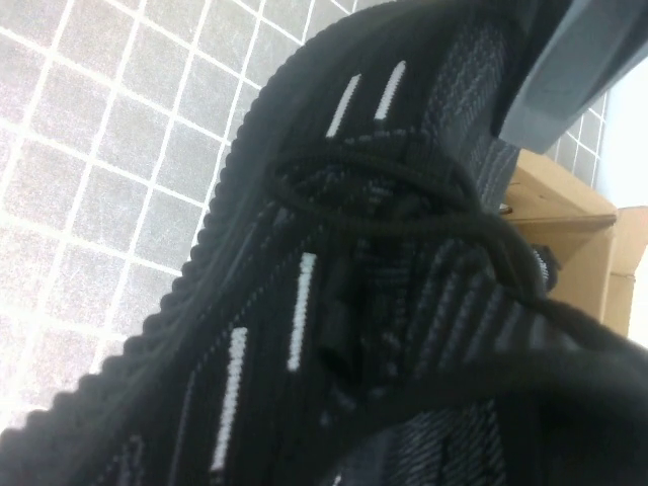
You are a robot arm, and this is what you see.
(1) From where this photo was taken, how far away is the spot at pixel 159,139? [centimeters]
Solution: around 39.3 centimeters
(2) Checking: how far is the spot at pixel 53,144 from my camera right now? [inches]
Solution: around 13.9 inches
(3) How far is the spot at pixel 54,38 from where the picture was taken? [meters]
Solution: around 0.354 meters
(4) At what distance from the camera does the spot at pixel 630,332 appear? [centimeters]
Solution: around 66.9 centimeters
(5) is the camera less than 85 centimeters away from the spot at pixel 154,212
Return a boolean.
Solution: true
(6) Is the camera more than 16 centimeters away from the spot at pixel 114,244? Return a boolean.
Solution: true
